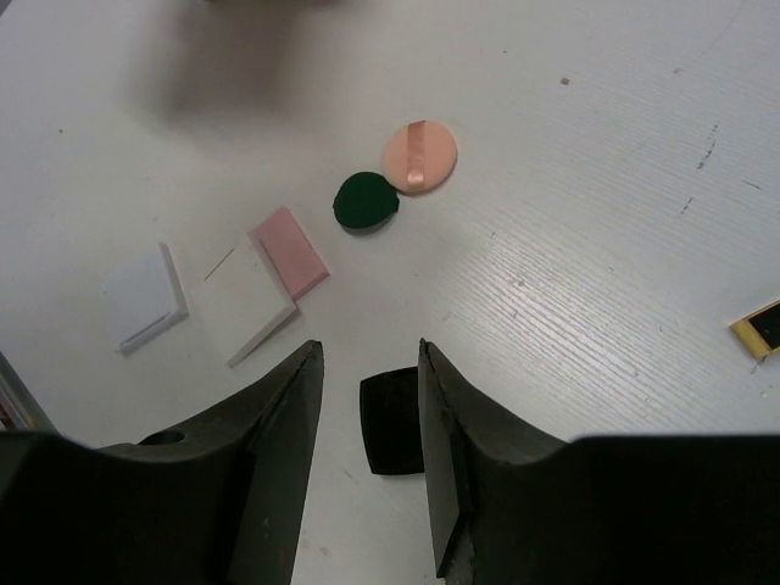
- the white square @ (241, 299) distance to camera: 372 mm
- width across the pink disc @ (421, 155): 60 mm
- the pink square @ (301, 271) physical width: 34 mm
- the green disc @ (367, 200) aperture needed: 49 mm
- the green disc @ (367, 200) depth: 373 mm
